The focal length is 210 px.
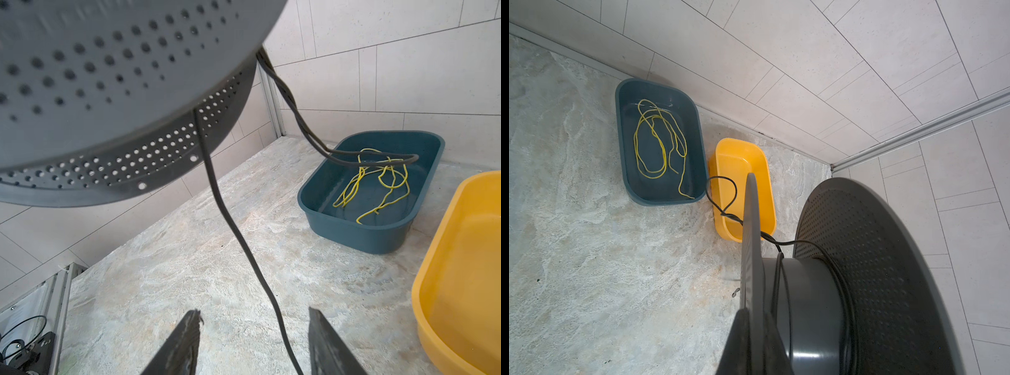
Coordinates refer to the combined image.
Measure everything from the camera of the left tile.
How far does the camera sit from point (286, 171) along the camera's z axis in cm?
55.3

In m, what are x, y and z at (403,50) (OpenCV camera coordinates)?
(0.277, -0.231, 0.395)

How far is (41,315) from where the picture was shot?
1.437 ft

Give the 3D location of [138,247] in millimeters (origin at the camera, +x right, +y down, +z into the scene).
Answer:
(-276, 139, 515)

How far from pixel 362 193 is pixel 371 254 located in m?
0.126

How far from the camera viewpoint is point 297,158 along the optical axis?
584 mm

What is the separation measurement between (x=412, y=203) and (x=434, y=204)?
3.2 cm

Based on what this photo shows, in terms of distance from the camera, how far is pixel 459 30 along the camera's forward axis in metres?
0.330

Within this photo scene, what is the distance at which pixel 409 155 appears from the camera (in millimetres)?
390

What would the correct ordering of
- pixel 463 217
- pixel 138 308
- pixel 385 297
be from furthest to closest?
pixel 138 308
pixel 463 217
pixel 385 297

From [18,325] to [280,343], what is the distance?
22.02 inches

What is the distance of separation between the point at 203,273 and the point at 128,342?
146mm

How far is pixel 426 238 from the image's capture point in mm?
289

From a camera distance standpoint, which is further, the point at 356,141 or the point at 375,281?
the point at 356,141

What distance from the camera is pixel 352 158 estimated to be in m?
0.452

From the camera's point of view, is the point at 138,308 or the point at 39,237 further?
the point at 39,237

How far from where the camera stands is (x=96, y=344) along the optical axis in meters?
0.338
